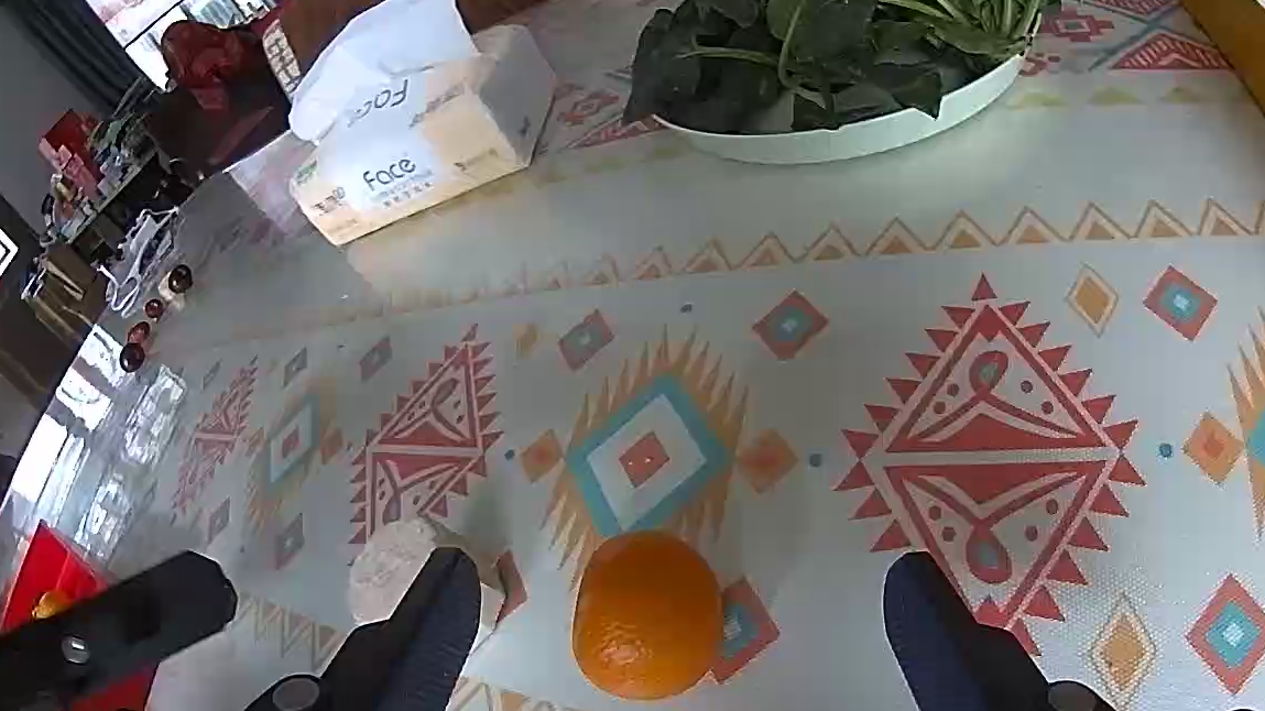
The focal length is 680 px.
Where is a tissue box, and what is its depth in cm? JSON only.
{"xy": [421, 135], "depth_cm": 29.8}
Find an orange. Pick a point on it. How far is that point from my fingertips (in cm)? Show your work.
Where the fingertips would meet: at (684, 565), depth ≈ 12.9 cm
Orange: at (647, 615), depth ≈ 12.5 cm
Forward = object depth - fingertip depth = 12.5 - 12.9 = -0.4 cm
Right of the fingertips ≈ -0.7 cm
Down from the fingertips ≈ 0.9 cm
Straight-line distance = √(forward² + right² + down²) = √((-0.4)² + (-0.7)² + 0.9²) = 1.2 cm
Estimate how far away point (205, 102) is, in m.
2.714
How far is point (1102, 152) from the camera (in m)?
0.184
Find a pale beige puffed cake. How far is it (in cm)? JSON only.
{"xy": [391, 571], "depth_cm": 15.8}
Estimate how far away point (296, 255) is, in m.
0.405
